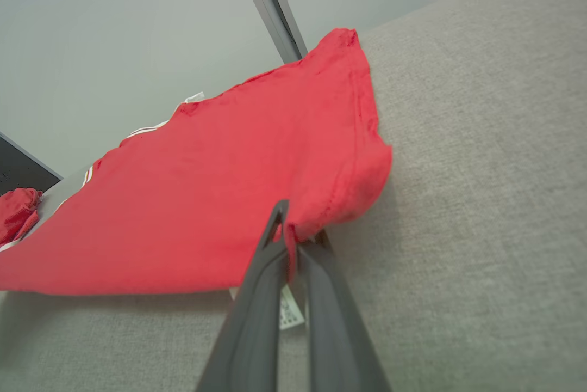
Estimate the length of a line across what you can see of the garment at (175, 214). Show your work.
Real size ~ 29.1 cm
Edges: (41, 292), (373, 99)
Apparent size = sqrt((373 - 41)**2 + (292 - 99)**2) = 384 px
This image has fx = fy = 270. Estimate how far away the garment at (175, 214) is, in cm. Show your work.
Distance from the camera = focal length * real size / apparent size = 270 * 29.1 / 384 = 20.5 cm
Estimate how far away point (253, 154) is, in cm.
21.6
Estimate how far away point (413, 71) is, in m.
0.209
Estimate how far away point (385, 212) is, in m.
0.139
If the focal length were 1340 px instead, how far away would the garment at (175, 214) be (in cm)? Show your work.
Distance from the camera = focal length * real size / apparent size = 1340 * 29.1 / 384 = 101.5 cm
